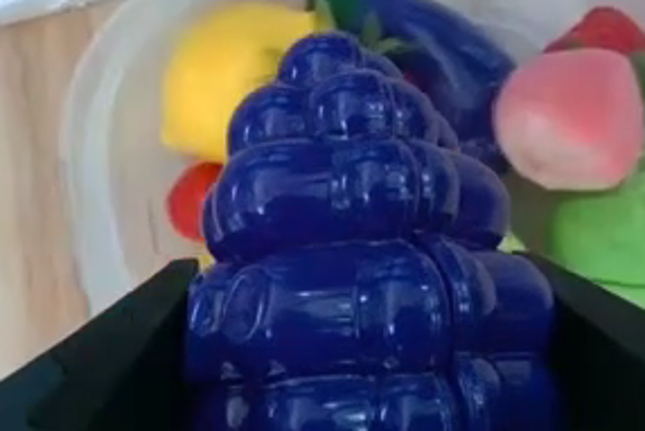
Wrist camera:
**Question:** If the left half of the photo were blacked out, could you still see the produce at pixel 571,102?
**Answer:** yes

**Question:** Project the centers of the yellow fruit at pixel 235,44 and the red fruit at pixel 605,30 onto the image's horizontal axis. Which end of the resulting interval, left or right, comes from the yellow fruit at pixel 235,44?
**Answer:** left

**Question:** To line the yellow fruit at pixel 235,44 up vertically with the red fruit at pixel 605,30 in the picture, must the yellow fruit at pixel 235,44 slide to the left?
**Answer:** no

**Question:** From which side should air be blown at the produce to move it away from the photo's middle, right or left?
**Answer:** left

